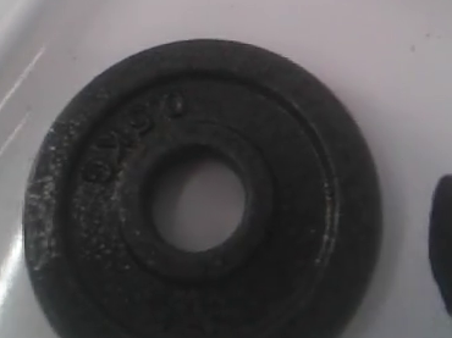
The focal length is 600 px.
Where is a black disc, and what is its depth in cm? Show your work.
Position in the image: (218, 323)
Edges: (25, 222), (380, 222)
Apparent size = 380 - 25 = 355 px
Actual size ≈ 8.8 cm
Distance = focal length · actual size / apparent size = 600 · 8.8 / 355 = 14.9 cm
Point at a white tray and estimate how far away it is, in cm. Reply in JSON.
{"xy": [451, 73], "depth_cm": 17.0}
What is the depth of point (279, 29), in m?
0.182
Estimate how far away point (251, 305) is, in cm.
13.9
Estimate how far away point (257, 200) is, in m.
0.148
